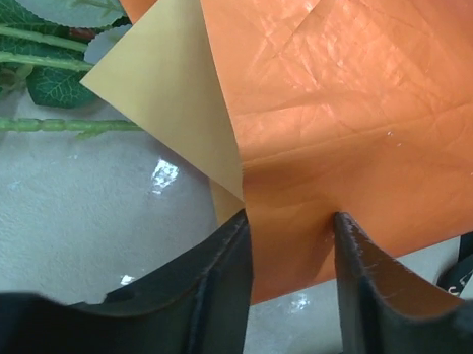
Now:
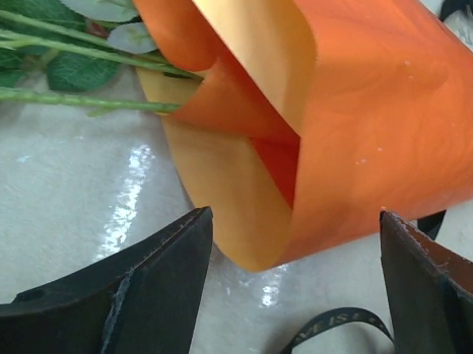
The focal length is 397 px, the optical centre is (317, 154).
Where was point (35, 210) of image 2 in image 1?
[29, 241]
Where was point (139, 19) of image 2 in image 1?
[123, 21]
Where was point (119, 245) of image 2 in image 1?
[121, 276]
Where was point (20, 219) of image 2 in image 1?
[15, 252]
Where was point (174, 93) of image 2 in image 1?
hidden
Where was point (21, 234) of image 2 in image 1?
[17, 268]
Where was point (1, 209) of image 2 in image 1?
out of view
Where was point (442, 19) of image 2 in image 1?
out of view
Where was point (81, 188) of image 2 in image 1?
[78, 214]
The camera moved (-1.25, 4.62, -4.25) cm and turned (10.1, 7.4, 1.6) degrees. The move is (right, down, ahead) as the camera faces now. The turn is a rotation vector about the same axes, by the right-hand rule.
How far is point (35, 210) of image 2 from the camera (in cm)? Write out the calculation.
Match in image 1: (29, 241)
Lens distortion: small
Without the rotation = (29, 241) rotated by (-10.1, -7.4, -1.6) degrees = (-77, 344)
Shift in y = 344 − 210 = 134 px
Pixels from centre = 344 − 154 = 190 px
Depth = (focal length × move down − pixels from centre × move ahead) / shift = (397 × 4.62 − 190 × (-4.25)) / 134 = (1834.14 − (-807.5)) / 134 = 2641.64 / 134 = 19.7 cm
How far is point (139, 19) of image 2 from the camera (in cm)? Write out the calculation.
Match in image 1: (123, 21)
Lens distortion: small
Without the rotation = (123, 21) rotated by (-10.1, -7.4, -1.6) degrees = (62, 95)
Shift in x = 62 − 139 = -77 px
Pixels from centre = 62 − 317 = -255 px
Depth = (focal length × move right − pixels from centre × move ahead) / shift = (397 × (-1.25) − (-255) × (-4.25)) / (-77) = (-496.25 − 1083.75) / (-77) = -1580 / (-77) = 20.5 cm
